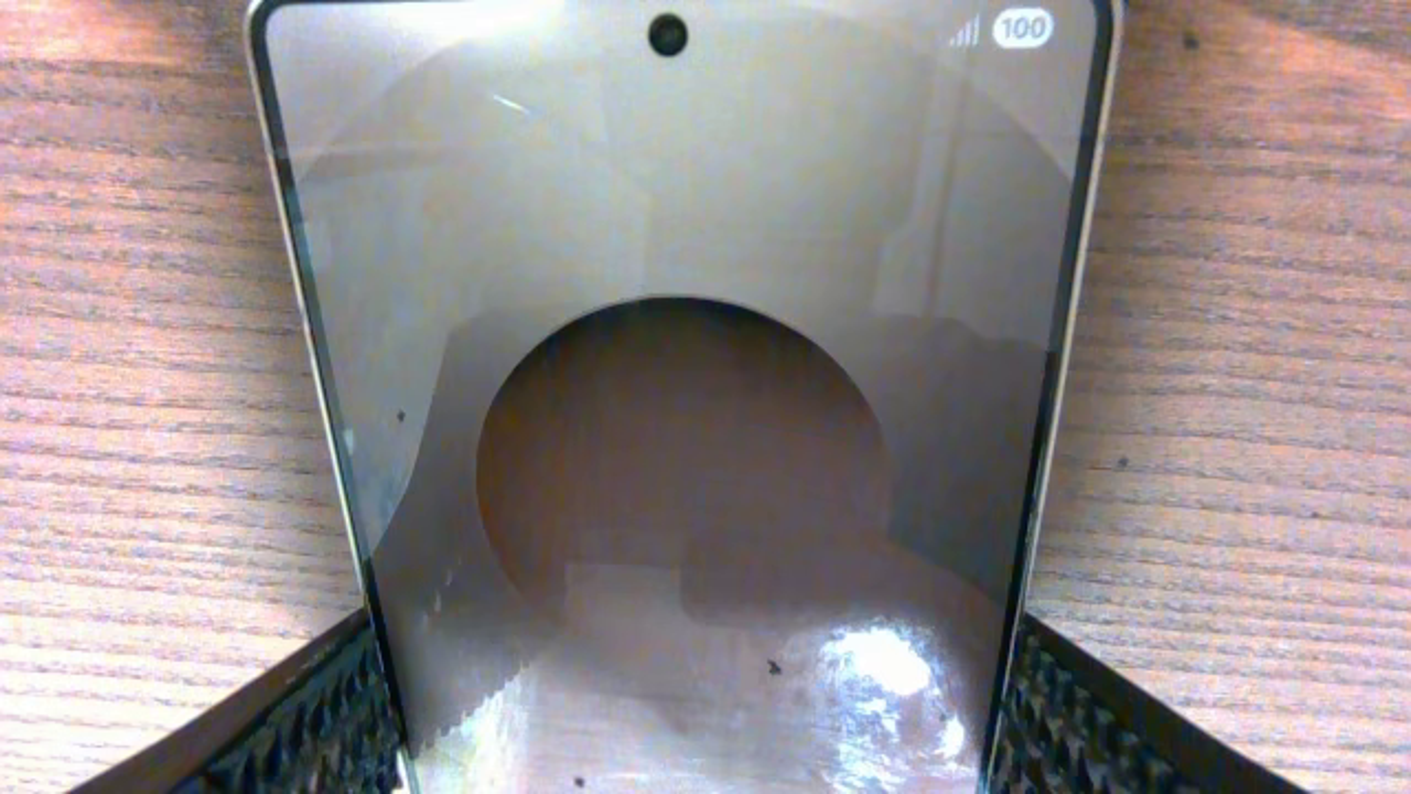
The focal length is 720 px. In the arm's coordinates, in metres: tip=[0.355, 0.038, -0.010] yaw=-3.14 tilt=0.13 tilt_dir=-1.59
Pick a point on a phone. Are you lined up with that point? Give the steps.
Phone: at (688, 223)
Going straight down, the gripper lands at: (703, 651)
Gap right in the image ≈ -0.002 m
Gap up in the image ≈ 0.056 m
Image right, in the arm's axes = (cos(yaw), sin(yaw)) = (cos(-3.14), sin(-3.14)) = (-1.000, -0.002)
Image up, in the arm's axes = (-sin(yaw), cos(yaw)) = (0.002, -1.000)
Move = gap right * image right + gap up * image up = -0.002 * (-1.000, -0.002) + 0.056 * (0.002, -1.000) = (0.002, -0.056) m
New position = tip + move = (0.355, 0.038) + (0.002, -0.056) = (0.357, -0.018) m
Distance to move = sqrt(0.002^2 + (-0.056)^2) = 0.056 m
Lined up (within 0.02 m)? 0.056 >= 0.02, so no
